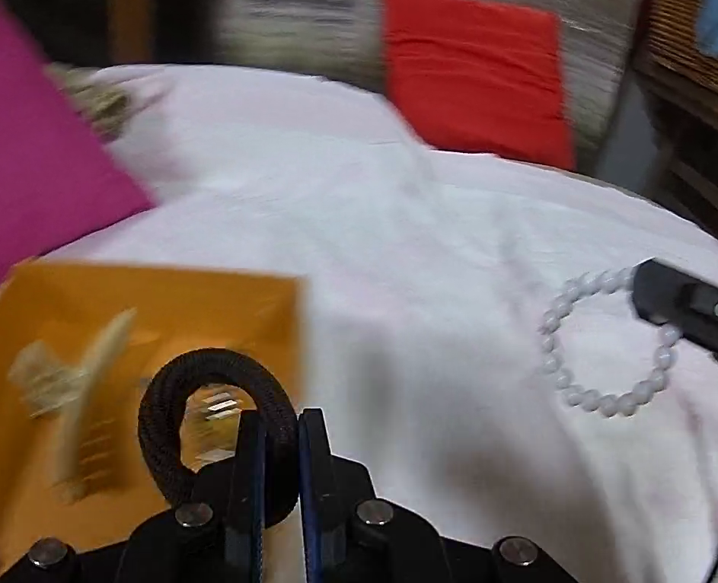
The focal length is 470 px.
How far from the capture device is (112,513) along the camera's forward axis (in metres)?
0.199

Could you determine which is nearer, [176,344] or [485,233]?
[176,344]

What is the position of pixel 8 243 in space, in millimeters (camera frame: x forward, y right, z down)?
(307, -287, -43)

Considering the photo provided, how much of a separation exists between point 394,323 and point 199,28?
0.897 m

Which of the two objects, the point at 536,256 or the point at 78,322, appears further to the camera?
the point at 536,256

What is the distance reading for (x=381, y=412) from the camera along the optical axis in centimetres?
28.8

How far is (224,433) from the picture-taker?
246 mm

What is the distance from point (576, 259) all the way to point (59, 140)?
0.554 metres

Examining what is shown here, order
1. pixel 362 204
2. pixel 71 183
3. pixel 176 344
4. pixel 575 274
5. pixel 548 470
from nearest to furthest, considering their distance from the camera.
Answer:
pixel 548 470, pixel 176 344, pixel 71 183, pixel 575 274, pixel 362 204

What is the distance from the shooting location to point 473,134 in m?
0.811

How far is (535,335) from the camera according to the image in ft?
1.189

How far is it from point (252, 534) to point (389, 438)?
0.677ft

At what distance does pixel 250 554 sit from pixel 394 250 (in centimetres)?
38.3

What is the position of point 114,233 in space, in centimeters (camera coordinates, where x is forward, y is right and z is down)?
(40.9, -23.6, -5.9)

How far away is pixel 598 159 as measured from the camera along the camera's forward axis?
3.736ft

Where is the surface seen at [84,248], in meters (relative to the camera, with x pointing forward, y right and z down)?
(0.379, -0.252, -0.042)

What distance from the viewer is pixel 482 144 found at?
2.668 feet

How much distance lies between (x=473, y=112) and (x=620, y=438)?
0.676 meters

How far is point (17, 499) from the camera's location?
188 millimetres

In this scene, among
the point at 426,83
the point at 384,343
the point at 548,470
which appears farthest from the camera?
the point at 426,83

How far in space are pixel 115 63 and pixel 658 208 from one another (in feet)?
3.422

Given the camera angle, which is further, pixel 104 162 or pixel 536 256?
pixel 536 256

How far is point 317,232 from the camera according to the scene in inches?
17.29
